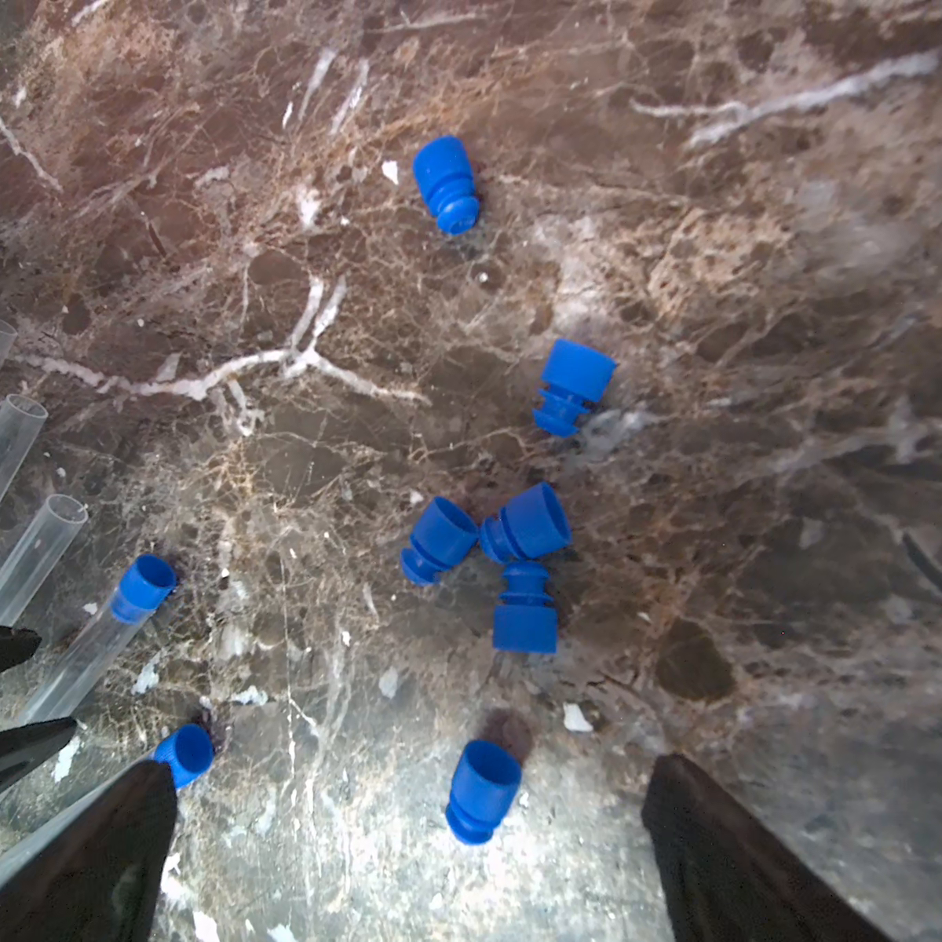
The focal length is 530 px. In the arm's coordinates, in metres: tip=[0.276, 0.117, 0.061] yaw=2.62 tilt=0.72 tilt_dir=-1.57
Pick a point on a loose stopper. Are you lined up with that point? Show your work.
Loose stopper: at (483, 792)
Where the gripper would land, going straight down: (481, 713)
Error right in the image ≈ 0.004 m
Error up in the image ≈ -0.013 m
Image right, in the arm's axes = (cos(yaw), sin(yaw)) = (cos(2.62), sin(2.62)) = (-0.867, 0.498)
Image up, in the arm's axes = (-sin(yaw), cos(yaw)) = (-0.498, -0.867)
Move = error right · image right + error up · image up = 0.004 · (-0.867, 0.498) + (-0.013) · (-0.498, -0.867) = (0.003, 0.013) m
Target = tip + move = (0.276, 0.117) + (0.003, 0.013) = (0.279, 0.130) m
Distance to move = √(0.003² + 0.013²) = 0.013 m
Lined up (within 0.02 m)? 0.013 < 0.02, so yes
